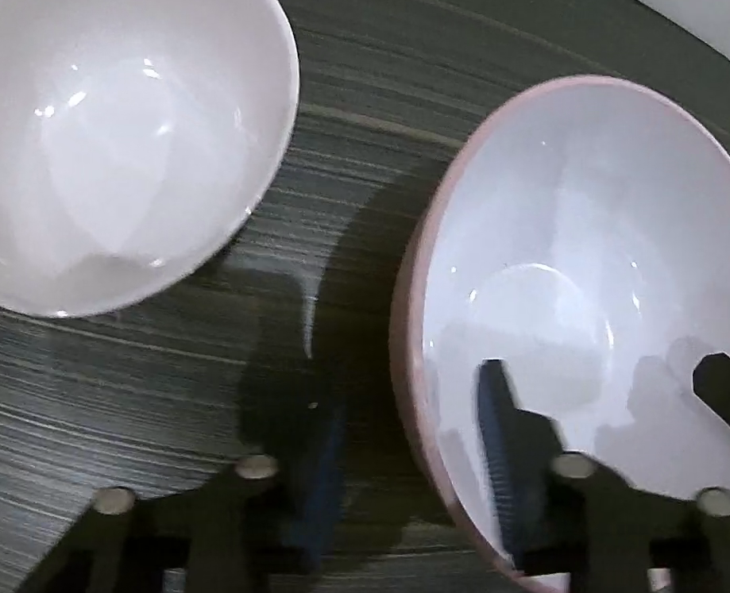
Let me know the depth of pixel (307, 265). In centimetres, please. About 17.7cm.
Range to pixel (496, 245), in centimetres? About 17.7cm.
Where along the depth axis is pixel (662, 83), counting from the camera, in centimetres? About 24.3cm.
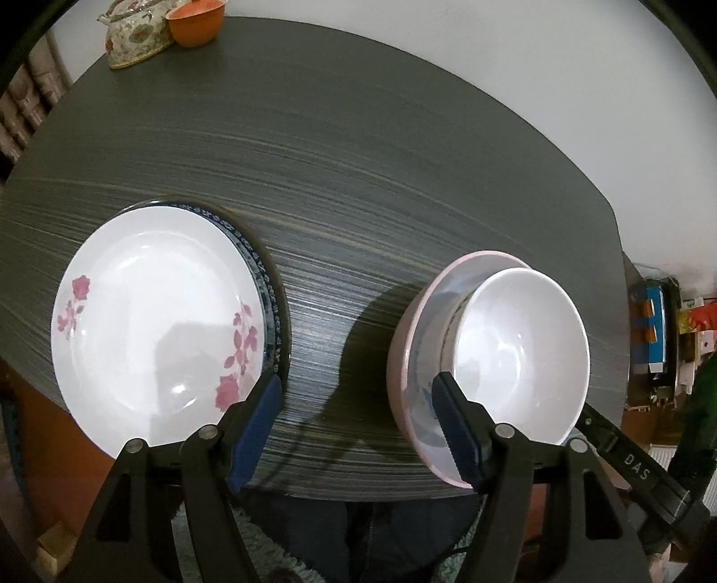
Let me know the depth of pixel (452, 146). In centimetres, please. About 28.3cm.
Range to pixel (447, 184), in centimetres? About 26.8cm.
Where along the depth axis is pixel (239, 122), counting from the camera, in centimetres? About 21.0cm.
